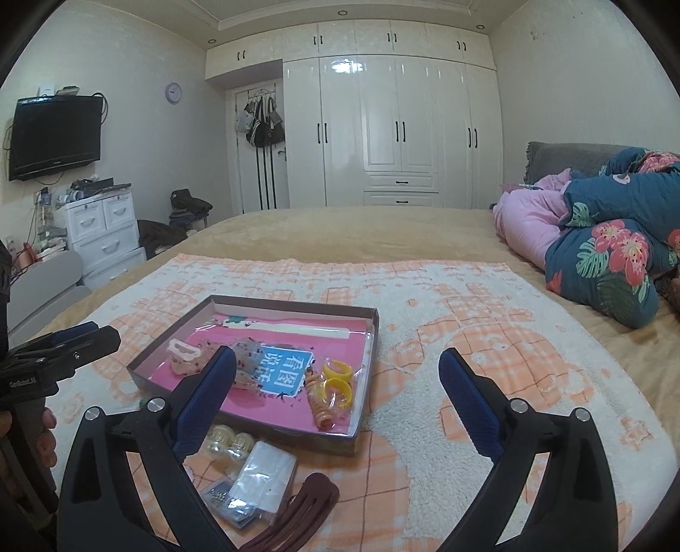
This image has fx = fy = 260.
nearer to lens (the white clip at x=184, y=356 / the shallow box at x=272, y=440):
the shallow box
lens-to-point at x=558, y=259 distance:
45.3 centimeters
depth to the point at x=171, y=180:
202.2 centimeters
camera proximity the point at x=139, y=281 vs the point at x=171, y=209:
the point at x=139, y=281
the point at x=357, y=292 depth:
49.8 centimeters
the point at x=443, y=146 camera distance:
226.9 centimeters
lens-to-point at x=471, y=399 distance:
7.3 centimeters
